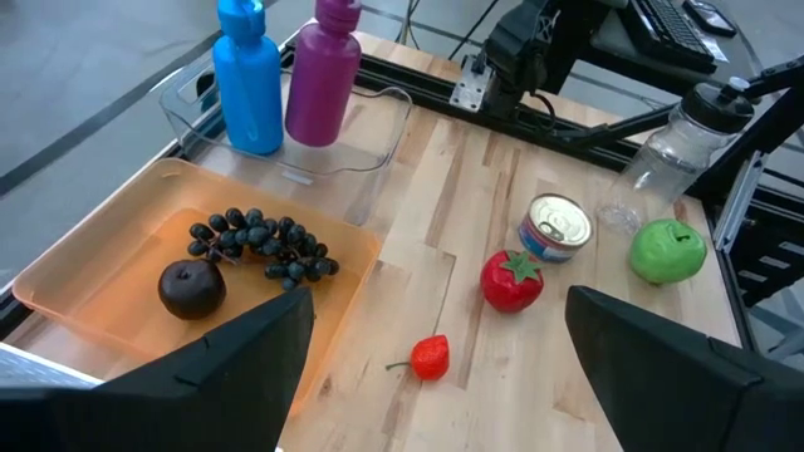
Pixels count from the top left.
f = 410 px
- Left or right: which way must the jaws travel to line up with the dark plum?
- Left, that's it.
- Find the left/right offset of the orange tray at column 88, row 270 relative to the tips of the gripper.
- Around 0.315 meters to the left.
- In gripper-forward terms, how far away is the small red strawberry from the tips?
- 0.217 meters ahead.
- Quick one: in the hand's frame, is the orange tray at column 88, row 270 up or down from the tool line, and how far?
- Go 0.113 meters down.
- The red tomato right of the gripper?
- yes
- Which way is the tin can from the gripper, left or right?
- My answer: right.
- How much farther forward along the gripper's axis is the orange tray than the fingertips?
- 0.252 meters or so.
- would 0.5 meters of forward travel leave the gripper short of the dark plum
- no
